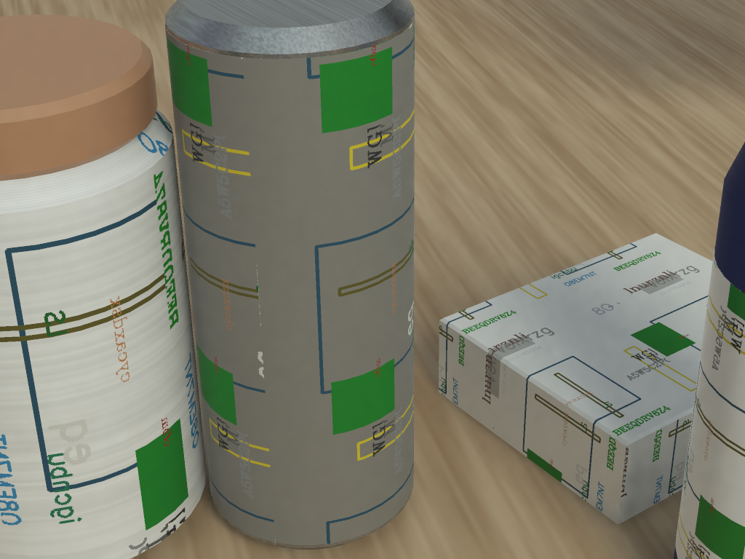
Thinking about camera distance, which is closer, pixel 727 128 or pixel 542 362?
pixel 542 362

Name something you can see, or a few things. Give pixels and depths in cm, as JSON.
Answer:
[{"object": "box", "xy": [590, 370], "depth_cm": 33.9}]

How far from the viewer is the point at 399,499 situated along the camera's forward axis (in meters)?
0.322

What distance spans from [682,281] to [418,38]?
11.92 inches

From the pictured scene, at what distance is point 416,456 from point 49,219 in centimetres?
13.4

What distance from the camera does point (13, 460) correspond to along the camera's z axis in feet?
0.938

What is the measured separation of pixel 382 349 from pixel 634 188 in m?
0.229

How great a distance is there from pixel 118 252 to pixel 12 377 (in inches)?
1.39

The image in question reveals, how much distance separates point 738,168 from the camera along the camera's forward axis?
24.6cm

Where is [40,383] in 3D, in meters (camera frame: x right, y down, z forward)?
(-0.071, 0.022, 0.277)

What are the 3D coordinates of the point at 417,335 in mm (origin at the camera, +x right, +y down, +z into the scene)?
(14, 18, 405)

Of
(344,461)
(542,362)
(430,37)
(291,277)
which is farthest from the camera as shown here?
(430,37)

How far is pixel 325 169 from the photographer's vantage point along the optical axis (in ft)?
0.867

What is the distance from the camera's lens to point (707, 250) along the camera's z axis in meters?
0.450

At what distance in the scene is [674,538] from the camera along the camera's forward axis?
321 millimetres

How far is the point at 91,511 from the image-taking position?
29.7cm

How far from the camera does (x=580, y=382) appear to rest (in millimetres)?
334
